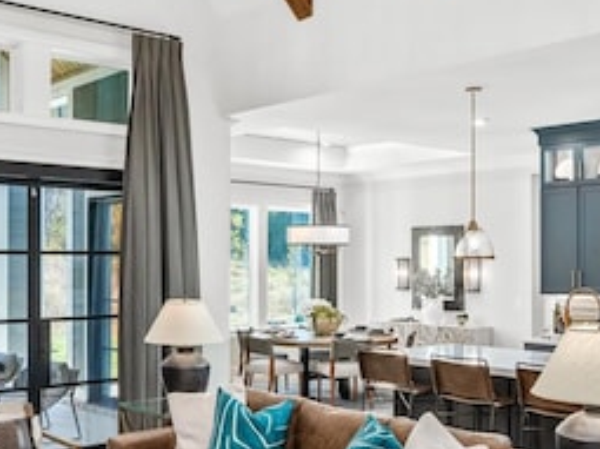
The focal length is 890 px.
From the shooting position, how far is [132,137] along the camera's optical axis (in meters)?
7.02

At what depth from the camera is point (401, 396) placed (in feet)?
21.0

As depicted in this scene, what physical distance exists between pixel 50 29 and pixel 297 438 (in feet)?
12.6

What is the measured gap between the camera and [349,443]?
4267 millimetres

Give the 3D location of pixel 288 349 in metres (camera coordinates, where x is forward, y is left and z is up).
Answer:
(9.47, 0.12, -1.33)

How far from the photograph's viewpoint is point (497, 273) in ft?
36.4

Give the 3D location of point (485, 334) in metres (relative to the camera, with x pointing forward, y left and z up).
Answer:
(11.04, -2.30, -1.37)

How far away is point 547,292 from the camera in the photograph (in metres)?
8.40

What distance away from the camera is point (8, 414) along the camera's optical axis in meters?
5.23

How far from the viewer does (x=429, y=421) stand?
3754 mm

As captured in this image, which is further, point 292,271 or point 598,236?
point 292,271

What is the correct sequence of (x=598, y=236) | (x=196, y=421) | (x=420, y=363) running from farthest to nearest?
(x=598, y=236) > (x=420, y=363) > (x=196, y=421)

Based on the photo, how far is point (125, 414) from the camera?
21.3ft

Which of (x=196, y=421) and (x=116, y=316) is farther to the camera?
(x=116, y=316)

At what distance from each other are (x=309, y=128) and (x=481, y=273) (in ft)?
12.5

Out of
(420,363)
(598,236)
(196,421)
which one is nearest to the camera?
(196,421)

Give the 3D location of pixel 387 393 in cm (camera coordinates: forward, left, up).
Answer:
(990, -97, -189)

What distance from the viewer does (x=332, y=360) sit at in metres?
8.57

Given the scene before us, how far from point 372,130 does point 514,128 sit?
4.40 ft

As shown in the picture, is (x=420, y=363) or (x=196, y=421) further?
(x=420, y=363)

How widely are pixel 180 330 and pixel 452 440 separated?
2516mm

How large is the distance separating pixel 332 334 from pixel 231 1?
3.37 meters

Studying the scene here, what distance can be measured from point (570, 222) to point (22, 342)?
16.2 feet
